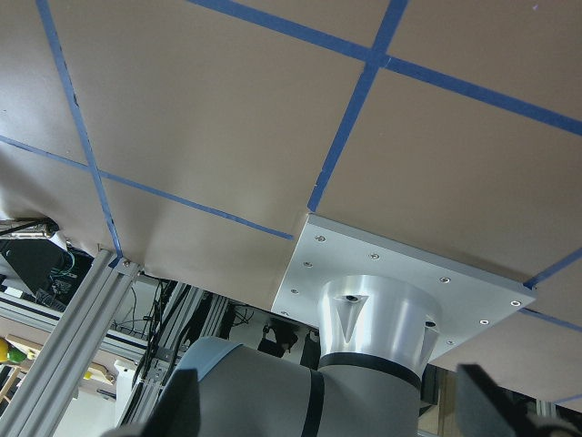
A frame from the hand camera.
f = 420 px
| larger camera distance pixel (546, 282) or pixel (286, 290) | pixel (286, 290) |
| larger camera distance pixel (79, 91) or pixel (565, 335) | pixel (565, 335) |
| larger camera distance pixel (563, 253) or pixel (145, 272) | pixel (145, 272) |
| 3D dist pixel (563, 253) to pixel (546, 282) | 54 mm |
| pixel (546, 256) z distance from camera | 389 mm |
